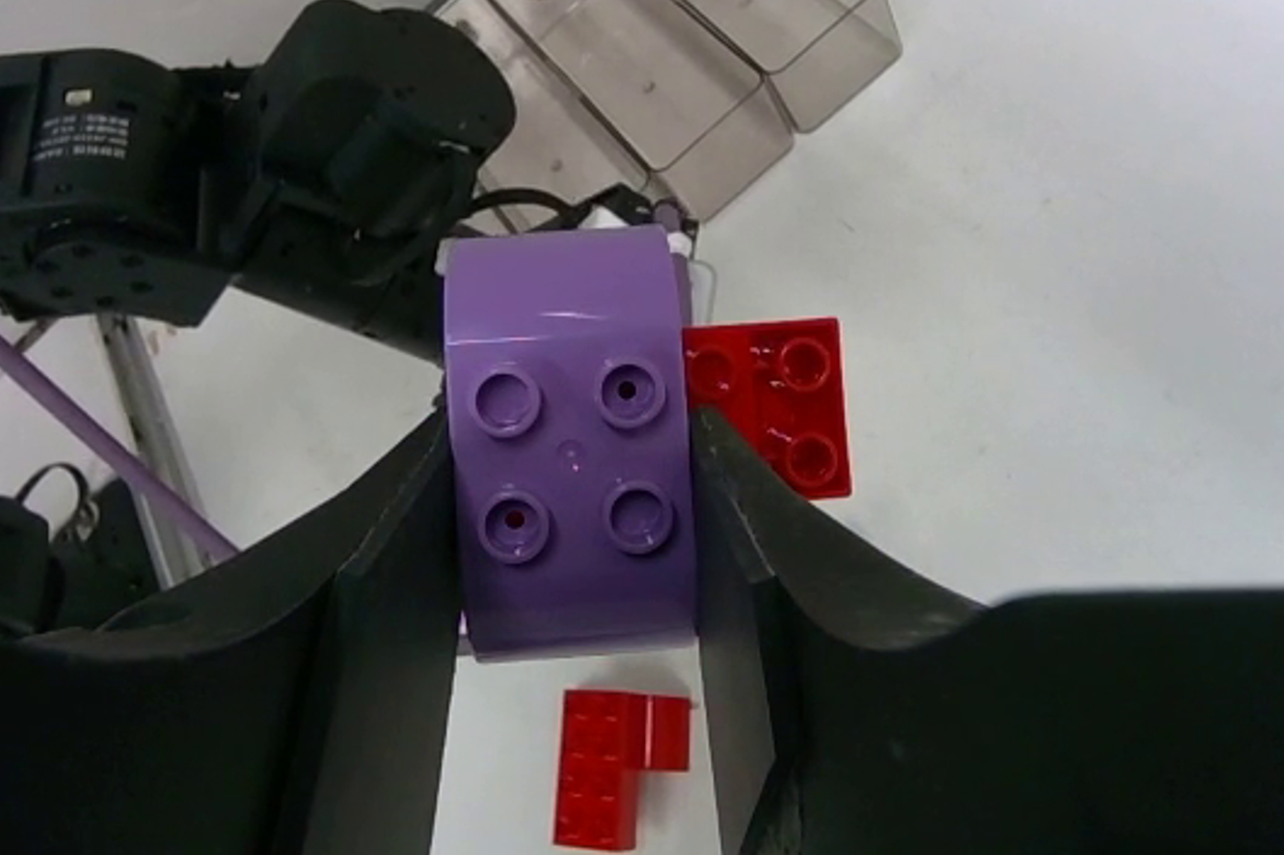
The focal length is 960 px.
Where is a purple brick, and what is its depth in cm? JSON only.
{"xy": [566, 467], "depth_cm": 12.8}
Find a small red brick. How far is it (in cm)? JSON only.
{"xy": [785, 409], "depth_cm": 15.0}
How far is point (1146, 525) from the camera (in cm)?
39.1
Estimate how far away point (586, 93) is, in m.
0.640
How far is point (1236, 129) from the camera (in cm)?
43.9
